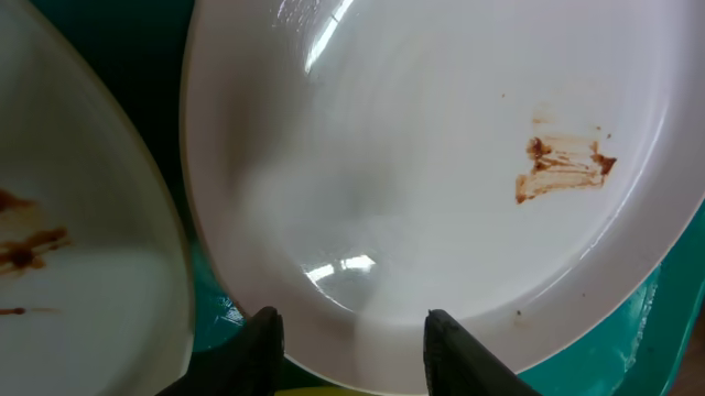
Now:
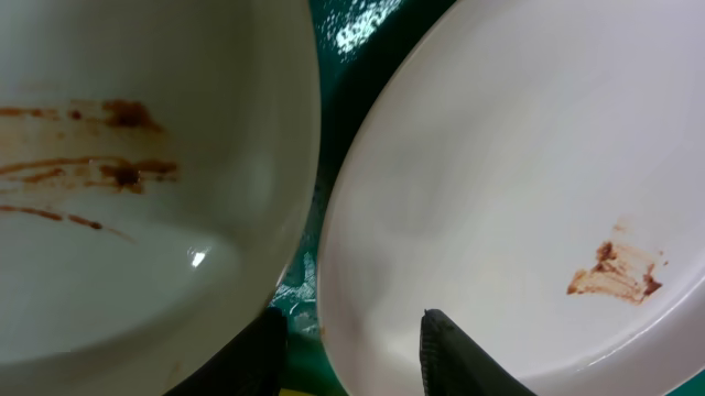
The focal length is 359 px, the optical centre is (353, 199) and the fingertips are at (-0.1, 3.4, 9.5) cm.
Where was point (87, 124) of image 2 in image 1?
out of view
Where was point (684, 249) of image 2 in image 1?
[623, 112]
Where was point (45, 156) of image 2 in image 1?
out of view
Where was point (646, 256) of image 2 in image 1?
[583, 137]
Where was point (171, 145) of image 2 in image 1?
[48, 213]
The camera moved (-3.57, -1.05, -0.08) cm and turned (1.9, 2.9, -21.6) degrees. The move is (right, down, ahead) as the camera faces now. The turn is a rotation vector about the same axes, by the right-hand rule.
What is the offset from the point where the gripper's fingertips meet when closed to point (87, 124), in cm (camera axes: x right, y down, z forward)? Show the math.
Match in image 1: out of view, so can't triangulate
Estimated depth ≈ 8.5 cm
Right of the camera = (x - centre x) · depth / focal length = (87 - 353) · 8.5 / 359 = -6.3 cm
Down from the camera = (y - centre y) · depth / focal length = (124 - 199) · 8.5 / 359 = -1.8 cm
Offset = (right, down, depth) - fingertips = (-6.3, -1.8, 8.5) - (-0.1, 3.4, 9.5) = (-6.2, -5.2, -1.0) cm
Between the fingers? no
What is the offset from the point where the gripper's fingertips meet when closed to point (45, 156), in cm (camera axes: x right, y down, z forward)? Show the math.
Match in image 1: out of view, so can't triangulate
Estimated depth ≈ 8.6 cm
Right of the camera = (x - centre x) · depth / focal length = (45 - 353) · 8.6 / 359 = -7.4 cm
Down from the camera = (y - centre y) · depth / focal length = (156 - 199) · 8.6 / 359 = -1.0 cm
Offset = (right, down, depth) - fingertips = (-7.4, -1.0, 8.6) - (-0.1, 3.4, 9.5) = (-7.3, -4.4, -0.9) cm
Between the fingers? no
